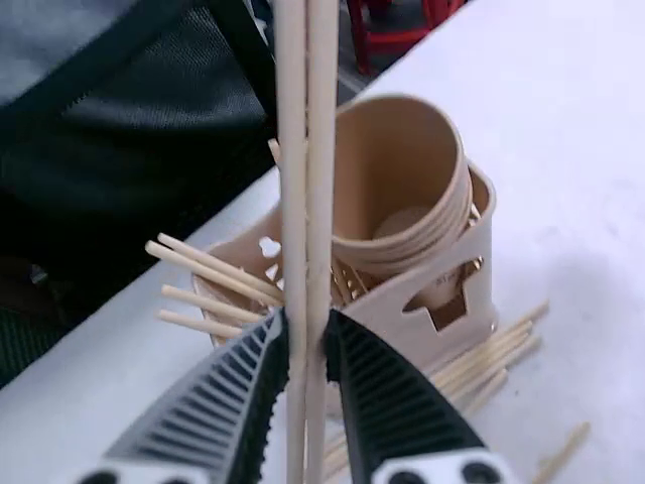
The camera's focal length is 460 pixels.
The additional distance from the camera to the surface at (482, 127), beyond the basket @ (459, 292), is 13 centimeters.
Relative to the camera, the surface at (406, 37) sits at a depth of 145 centimeters.
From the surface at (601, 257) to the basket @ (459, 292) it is 13 centimeters.
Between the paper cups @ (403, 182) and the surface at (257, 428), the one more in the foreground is the surface at (257, 428).
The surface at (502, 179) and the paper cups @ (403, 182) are 16 centimeters apart.
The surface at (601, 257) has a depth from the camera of 31 centimeters.
